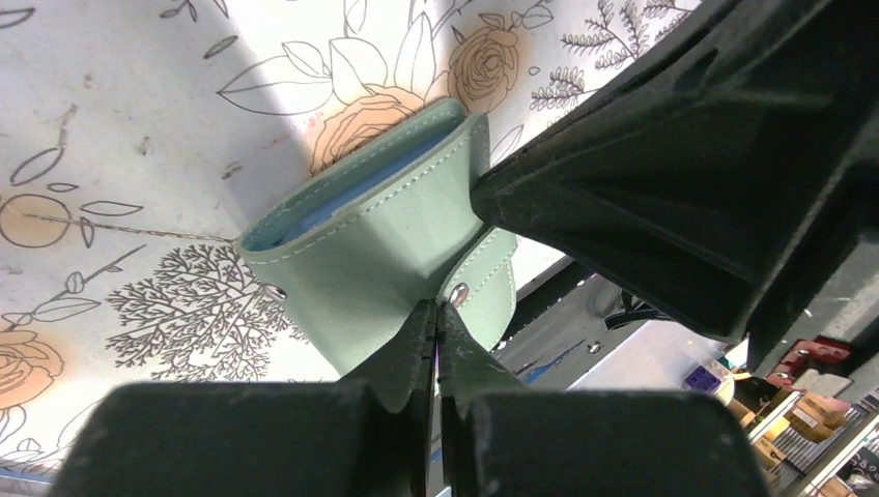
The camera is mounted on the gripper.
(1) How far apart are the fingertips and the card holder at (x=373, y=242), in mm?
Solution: 39 millimetres
